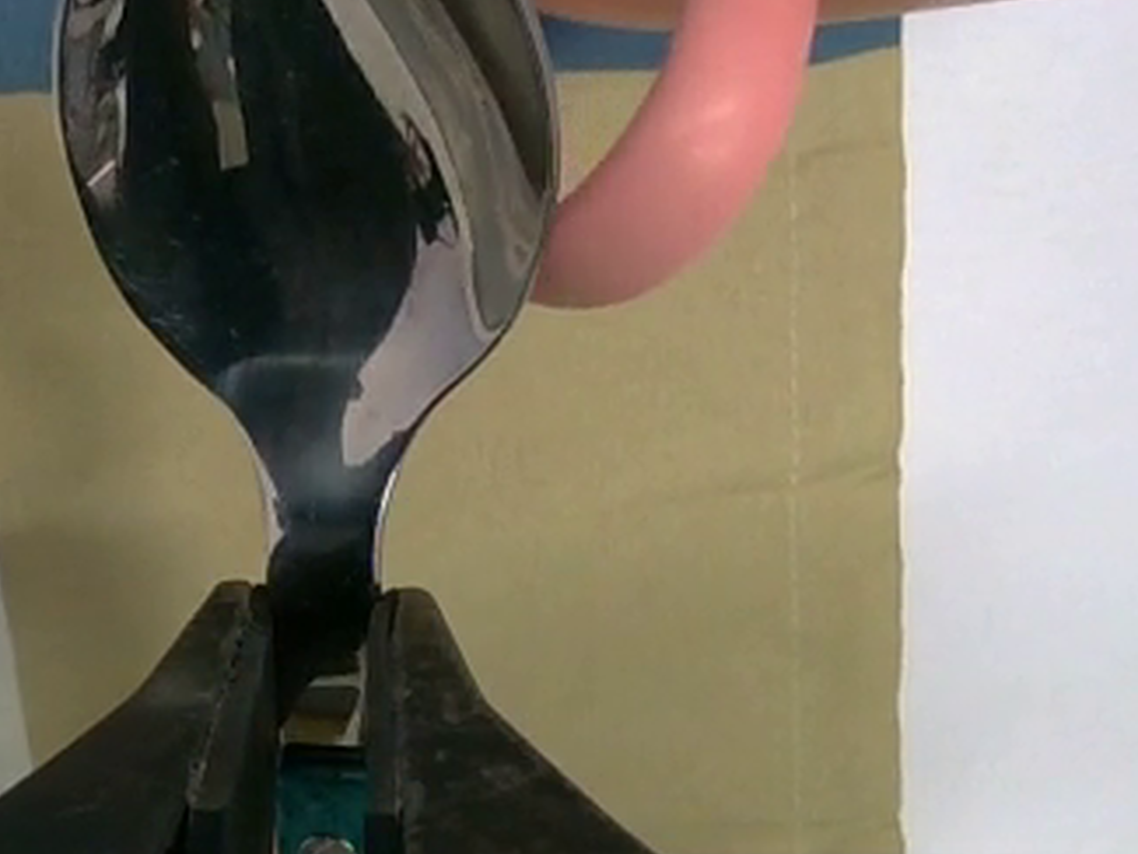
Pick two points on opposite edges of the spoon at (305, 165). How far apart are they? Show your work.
Physical size ≈ 4.2 cm
Edges: (105, 265), (541, 48)
Apparent size = √((541 - 105)² + (265 - 48)²) = 487 px
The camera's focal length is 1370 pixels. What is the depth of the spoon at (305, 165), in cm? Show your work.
Depth = focal length · physical size / apparent size = 1370 · 4.2 / 487 = 11.8 cm
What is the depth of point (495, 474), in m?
0.206
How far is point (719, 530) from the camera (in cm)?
22.4
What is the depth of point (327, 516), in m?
0.130
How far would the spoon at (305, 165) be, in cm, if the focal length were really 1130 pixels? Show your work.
Depth = focal length · physical size / apparent size = 1130 · 4.2 / 487 = 9.7 cm
